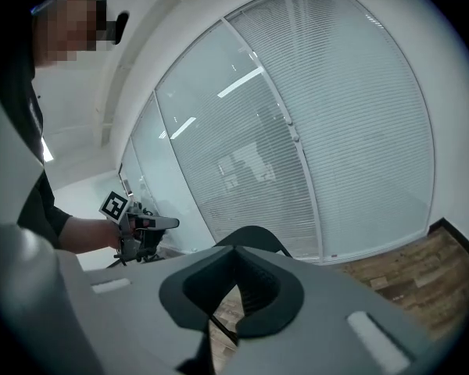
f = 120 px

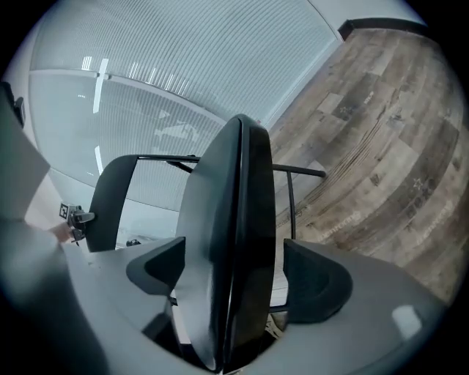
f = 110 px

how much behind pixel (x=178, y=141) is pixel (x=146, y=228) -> Roughly 82 centimeters.
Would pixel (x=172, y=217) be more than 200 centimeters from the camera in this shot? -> No.
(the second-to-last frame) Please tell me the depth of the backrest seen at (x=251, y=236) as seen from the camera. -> Roughly 51 centimeters.
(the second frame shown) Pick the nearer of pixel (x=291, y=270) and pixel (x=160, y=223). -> Pixel (x=291, y=270).
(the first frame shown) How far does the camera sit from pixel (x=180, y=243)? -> Roughly 205 centimeters.
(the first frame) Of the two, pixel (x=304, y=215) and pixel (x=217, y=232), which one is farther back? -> Pixel (x=217, y=232).
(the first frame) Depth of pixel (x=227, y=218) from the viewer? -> Roughly 121 centimeters.
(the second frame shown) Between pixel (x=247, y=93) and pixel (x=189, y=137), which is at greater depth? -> Pixel (x=189, y=137).
